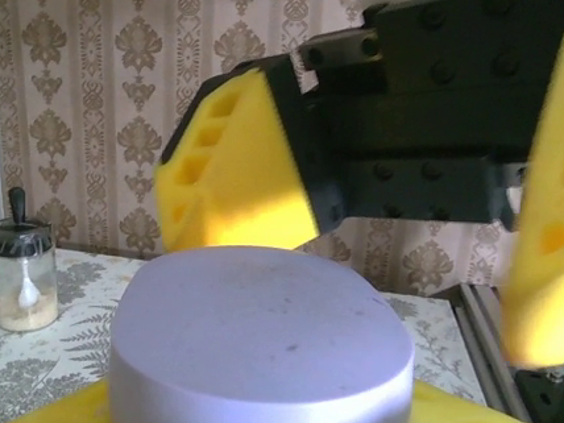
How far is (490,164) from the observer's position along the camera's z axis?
0.148 meters

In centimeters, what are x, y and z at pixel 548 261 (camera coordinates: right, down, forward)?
(3.8, 0.7, 7.6)

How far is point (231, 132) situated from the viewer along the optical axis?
0.137 metres

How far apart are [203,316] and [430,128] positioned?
0.362ft

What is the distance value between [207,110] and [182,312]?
0.094 metres

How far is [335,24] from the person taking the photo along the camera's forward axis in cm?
64.8

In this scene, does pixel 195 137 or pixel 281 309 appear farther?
pixel 195 137

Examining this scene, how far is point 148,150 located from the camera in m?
0.730

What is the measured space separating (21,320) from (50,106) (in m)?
0.347

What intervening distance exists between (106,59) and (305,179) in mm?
625

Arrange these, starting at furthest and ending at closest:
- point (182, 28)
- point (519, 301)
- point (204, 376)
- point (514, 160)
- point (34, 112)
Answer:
point (34, 112) > point (182, 28) > point (514, 160) > point (519, 301) > point (204, 376)

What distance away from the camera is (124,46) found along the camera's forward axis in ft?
2.265

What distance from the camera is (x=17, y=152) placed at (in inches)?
29.93

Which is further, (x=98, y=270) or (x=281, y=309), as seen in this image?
(x=98, y=270)

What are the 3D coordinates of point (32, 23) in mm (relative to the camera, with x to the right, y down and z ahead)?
(-351, -265, 698)

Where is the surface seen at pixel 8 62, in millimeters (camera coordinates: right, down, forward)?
(-398, -217, 719)

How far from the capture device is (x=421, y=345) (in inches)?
22.30

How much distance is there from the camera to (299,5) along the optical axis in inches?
25.50

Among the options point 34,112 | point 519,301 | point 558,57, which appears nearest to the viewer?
point 519,301

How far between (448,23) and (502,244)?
0.632m

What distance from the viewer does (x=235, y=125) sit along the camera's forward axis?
0.453 ft

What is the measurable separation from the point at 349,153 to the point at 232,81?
0.048 m

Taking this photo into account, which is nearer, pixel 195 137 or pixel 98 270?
pixel 195 137
